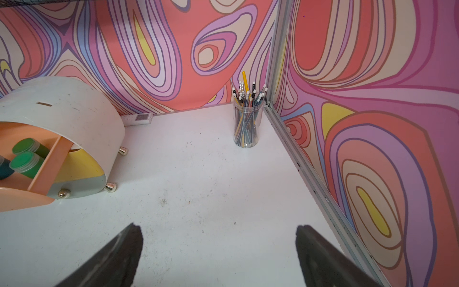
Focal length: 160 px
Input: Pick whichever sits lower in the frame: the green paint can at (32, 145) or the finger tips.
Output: The finger tips.
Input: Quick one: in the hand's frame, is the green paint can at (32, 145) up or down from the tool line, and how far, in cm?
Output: Down 4.7 cm.
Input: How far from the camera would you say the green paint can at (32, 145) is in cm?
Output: ~29.5 cm.
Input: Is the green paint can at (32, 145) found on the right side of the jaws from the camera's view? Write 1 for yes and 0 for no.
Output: 0
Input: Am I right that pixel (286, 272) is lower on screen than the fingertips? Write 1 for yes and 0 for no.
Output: 1.
